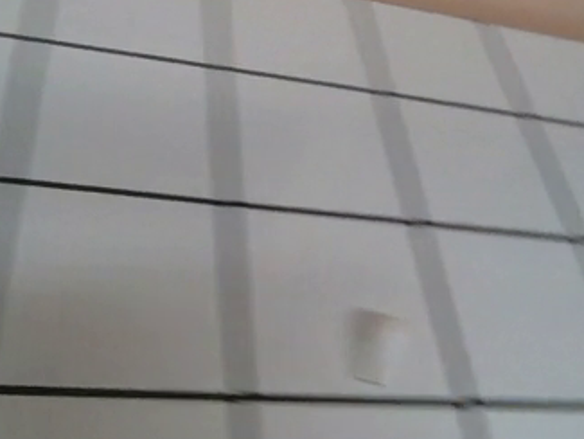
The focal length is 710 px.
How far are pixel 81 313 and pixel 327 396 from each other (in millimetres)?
104

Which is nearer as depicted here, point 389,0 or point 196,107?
point 196,107

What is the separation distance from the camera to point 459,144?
16.49 inches

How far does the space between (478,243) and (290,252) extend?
106 mm

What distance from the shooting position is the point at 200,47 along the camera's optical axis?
40.9cm

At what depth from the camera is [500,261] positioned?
14.43 inches

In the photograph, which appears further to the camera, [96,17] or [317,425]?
[96,17]

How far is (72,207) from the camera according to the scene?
31.2cm

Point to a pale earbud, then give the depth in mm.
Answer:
(374, 346), 311 mm

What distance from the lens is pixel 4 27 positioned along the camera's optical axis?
0.37 m

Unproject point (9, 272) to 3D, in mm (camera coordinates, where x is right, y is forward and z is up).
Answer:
(-113, 283, -21)

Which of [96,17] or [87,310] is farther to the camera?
[96,17]

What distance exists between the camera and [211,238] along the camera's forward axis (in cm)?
32.3

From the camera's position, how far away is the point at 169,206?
0.33m

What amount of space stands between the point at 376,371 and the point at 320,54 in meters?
0.21

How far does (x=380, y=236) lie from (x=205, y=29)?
0.545ft

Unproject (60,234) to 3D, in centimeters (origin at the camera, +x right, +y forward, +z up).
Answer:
(-9.9, 30.1, -0.7)

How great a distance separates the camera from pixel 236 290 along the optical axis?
0.31 meters
